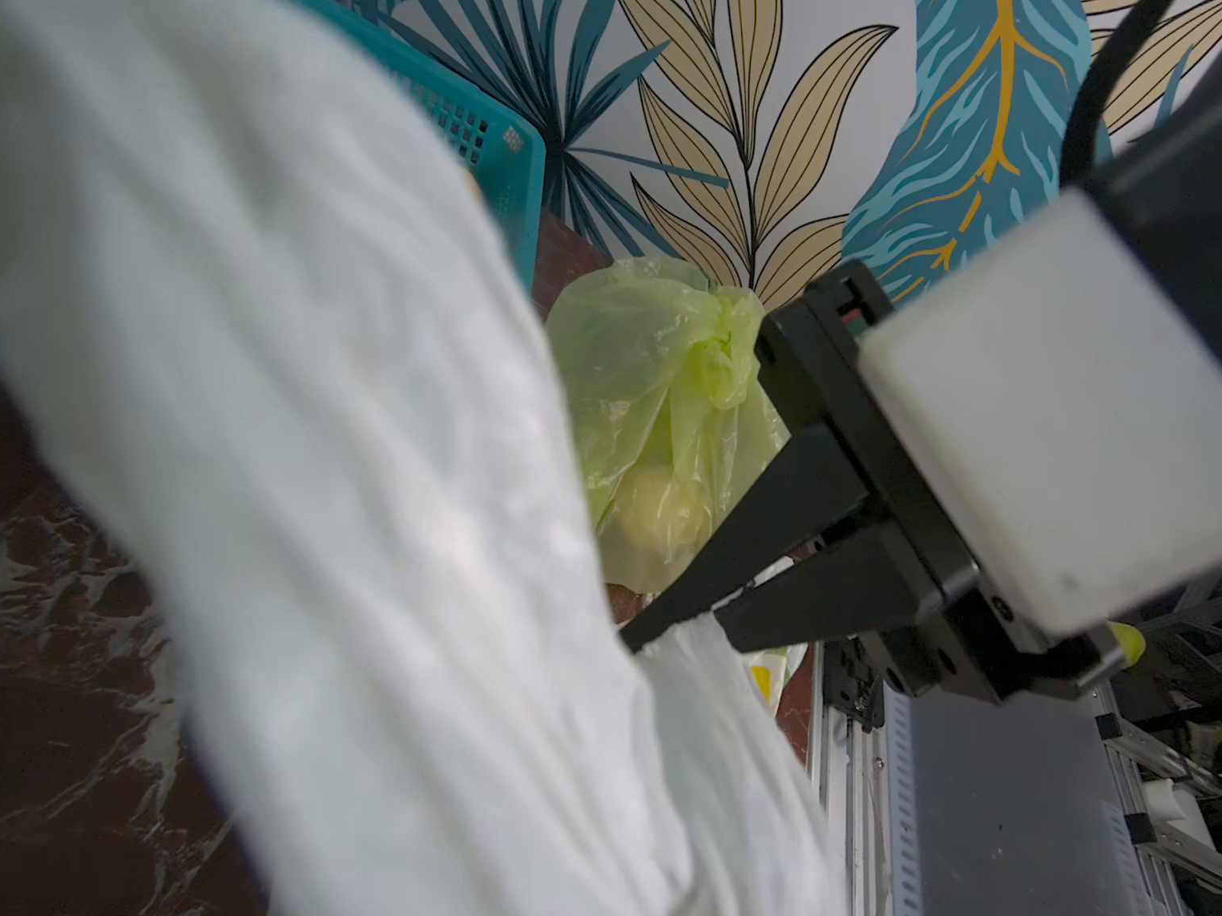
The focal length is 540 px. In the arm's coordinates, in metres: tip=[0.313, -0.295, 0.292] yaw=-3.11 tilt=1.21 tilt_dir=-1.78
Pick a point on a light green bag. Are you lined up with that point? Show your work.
Light green bag: at (680, 432)
Where the gripper would land if lowered vertically: (399, 885)
Offset right in the picture ≈ 0.095 m
Offset up in the picture ≈ 0.250 m
Picture right, in the arm's axes = (cos(yaw), sin(yaw)) = (cos(-3.11), sin(-3.11)) = (-1.000, -0.032)
Picture up, in the arm's axes = (-sin(yaw), cos(yaw)) = (0.032, -1.000)
Move = offset right × picture right + offset up × picture up = 0.095 × (-1.000, -0.032) + 0.250 × (0.032, -1.000) = (-0.087, -0.253) m
New position = tip + move = (0.313, -0.295) + (-0.087, -0.253) = (0.226, -0.548) m
Distance to move = √((-0.087)² + (-0.253)²) = 0.268 m
Lined up (within 0.02 m)? 0.268 ≥ 0.02, so no
